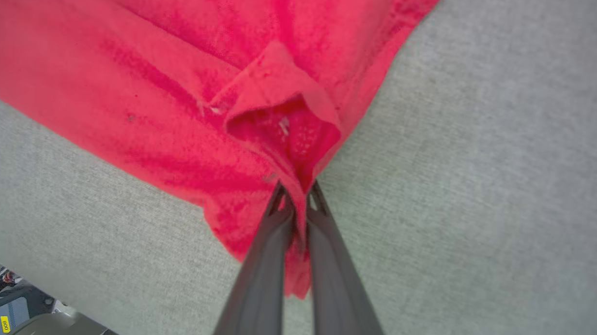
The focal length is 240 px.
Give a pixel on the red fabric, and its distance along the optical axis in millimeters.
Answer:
(179, 106), 122 millimeters

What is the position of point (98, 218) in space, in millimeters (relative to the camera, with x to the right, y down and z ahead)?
(-119, 30, 136)

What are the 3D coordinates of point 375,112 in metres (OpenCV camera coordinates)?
(0.038, -0.027, 0.117)

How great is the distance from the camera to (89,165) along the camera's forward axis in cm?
13.2

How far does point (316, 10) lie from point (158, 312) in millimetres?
195

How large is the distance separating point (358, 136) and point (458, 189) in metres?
0.057

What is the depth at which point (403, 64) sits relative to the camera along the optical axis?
0.378ft

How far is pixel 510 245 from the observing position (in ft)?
0.391

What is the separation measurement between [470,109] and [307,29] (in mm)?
89

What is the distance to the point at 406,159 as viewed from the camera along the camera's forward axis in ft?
0.387

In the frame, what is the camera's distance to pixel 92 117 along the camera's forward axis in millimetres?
125

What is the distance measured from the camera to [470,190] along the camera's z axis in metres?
0.118

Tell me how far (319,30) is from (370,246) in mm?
111

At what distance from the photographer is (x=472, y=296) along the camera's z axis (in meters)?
0.123

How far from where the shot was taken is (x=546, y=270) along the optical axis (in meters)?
0.119
